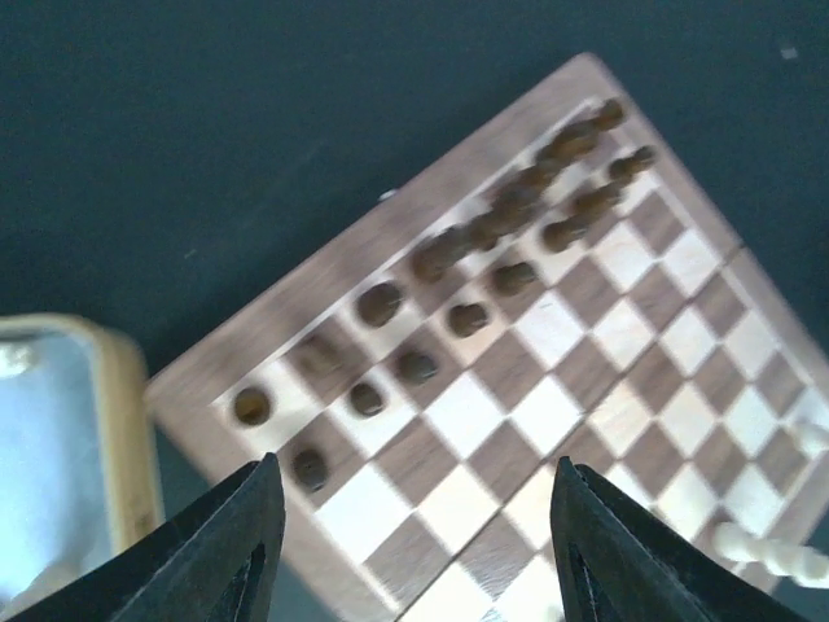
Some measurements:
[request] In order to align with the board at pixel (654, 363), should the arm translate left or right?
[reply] That's right.
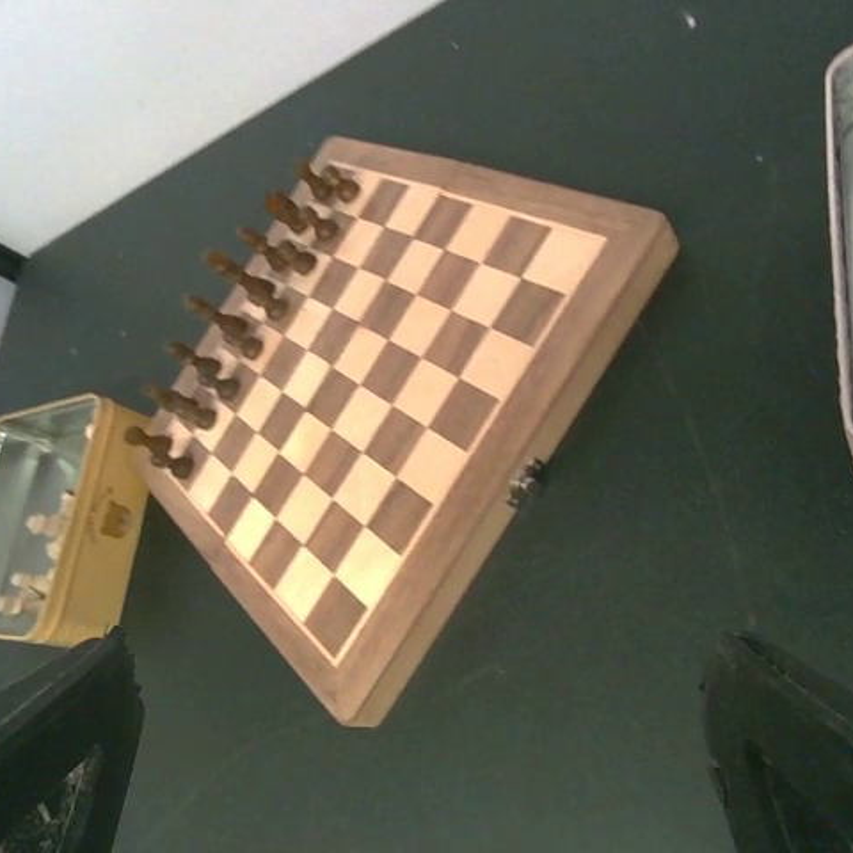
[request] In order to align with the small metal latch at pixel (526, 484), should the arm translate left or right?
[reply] That's right.
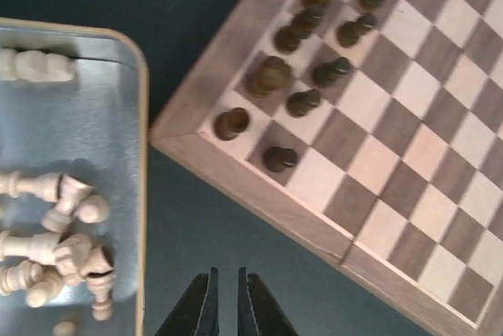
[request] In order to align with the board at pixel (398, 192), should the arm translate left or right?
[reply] That's right.
